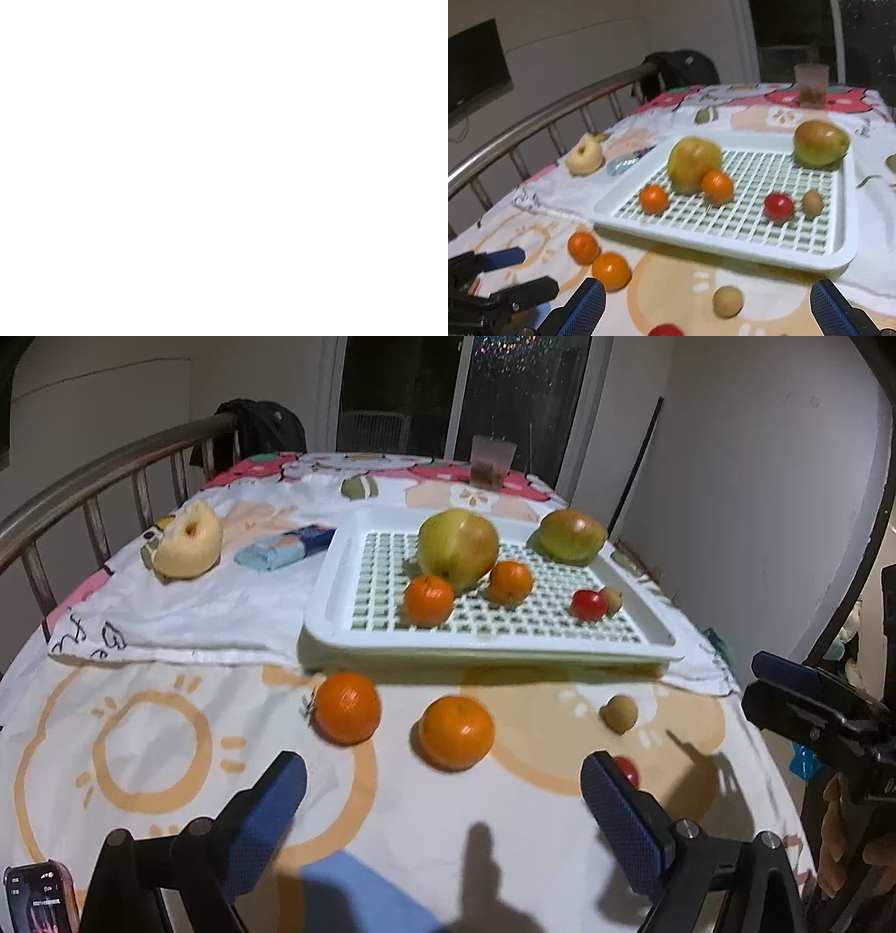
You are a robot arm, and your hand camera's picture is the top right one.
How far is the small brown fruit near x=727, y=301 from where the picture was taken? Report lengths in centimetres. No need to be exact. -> 20cm
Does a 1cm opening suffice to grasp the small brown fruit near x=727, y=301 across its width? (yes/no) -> no
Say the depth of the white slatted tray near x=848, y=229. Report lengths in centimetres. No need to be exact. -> 20cm
